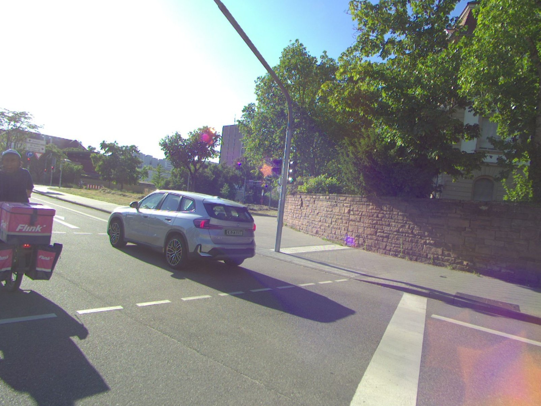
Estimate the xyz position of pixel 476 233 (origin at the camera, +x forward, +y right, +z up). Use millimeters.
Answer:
(10603, 6852, -981)

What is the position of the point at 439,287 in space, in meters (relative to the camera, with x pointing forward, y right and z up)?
(8.18, 4.30, -2.06)

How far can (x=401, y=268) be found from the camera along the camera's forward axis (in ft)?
34.8

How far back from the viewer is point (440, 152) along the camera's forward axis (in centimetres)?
1051

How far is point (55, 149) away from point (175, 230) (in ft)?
271

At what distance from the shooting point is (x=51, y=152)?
2797 inches

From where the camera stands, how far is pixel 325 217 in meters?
17.3

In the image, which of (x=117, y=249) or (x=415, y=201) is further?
(x=415, y=201)

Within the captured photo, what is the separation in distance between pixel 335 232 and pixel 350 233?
1137mm

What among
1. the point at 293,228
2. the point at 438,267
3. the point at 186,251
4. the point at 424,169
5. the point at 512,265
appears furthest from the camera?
the point at 293,228

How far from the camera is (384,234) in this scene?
44.5ft

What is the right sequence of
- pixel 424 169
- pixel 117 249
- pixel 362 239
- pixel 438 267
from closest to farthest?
pixel 117 249 < pixel 438 267 < pixel 424 169 < pixel 362 239

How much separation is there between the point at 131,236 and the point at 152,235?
94 centimetres

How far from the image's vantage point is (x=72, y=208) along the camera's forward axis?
1992 centimetres

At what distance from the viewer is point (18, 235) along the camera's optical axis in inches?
157

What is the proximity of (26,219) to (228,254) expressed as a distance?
134 inches

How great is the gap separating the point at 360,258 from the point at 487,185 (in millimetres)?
19356

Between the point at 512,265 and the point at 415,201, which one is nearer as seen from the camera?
the point at 512,265

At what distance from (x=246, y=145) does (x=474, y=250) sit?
26994mm

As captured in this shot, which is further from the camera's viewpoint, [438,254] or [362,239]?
[362,239]

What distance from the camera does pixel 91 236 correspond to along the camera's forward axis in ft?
34.1

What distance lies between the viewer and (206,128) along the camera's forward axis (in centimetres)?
4958

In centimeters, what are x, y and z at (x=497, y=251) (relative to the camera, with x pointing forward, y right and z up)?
(1009, 720, -148)
